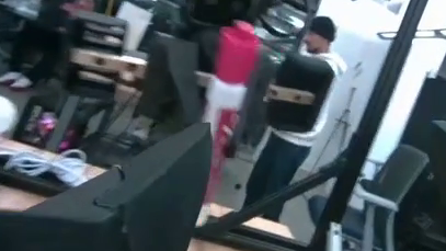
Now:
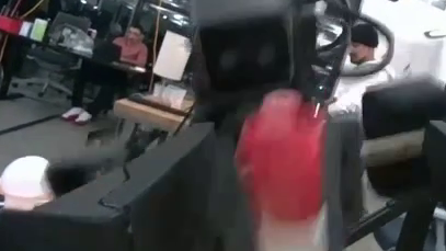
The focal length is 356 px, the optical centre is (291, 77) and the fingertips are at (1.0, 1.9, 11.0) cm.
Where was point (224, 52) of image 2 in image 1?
out of view
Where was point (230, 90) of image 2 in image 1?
[204, 21]
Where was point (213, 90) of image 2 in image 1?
[192, 17]
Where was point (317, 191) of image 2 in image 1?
[248, 75]
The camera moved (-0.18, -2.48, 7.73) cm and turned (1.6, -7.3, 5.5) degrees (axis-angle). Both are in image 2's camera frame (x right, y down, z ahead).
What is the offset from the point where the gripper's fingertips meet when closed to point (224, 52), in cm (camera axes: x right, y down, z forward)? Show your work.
Same point in image 1: out of view, so can't triangulate
Depth by eye ≈ 16.9 cm
Right of the camera = (x - centre x) * depth / focal length = (224 - 291) * 16.9 / 356 = -3.2 cm
Down from the camera = (y - centre y) * depth / focal length = (52 - 77) * 16.9 / 356 = -1.2 cm
Offset = (right, down, depth) - fingertips = (-3.2, -1.2, 16.9) - (1.0, 1.9, 11.0) = (-4.2, -3.1, 5.9) cm
Would closing now pinch that exact spot? no
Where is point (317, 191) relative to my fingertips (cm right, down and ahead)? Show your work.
Same point in image 1: (248, 75)
Lens distortion: small
Without the rotation = (248, 75) rotated by (-1.6, 7.3, -5.5) degrees = (294, 87)
Disparity in y = 87 - 191 = -104 px
Pixels from centre = 87 - 77 = 10 px
Depth = (focal length * move down - pixels from centre * move ahead) / disparity = (356 * (-2.48) - 10 * 7.73) / (-104) = (-882.88 - 77.3) / (-104) = -960.18 / (-104) = 9.2 cm
Right of the camera = (x - centre x) * depth / focal length = (317 - 291) * 9.2 / 356 = 0.7 cm
Down from the camera = (y - centre y) * depth / focal length = (191 - 77) * 9.2 / 356 = 2.9 cm
Offset = (right, down, depth) - fingertips = (0.7, 2.9, 9.2) - (1.0, 1.9, 11.0) = (-0.3, 1.0, -1.8) cm
Would closing now pinch that exact spot? yes
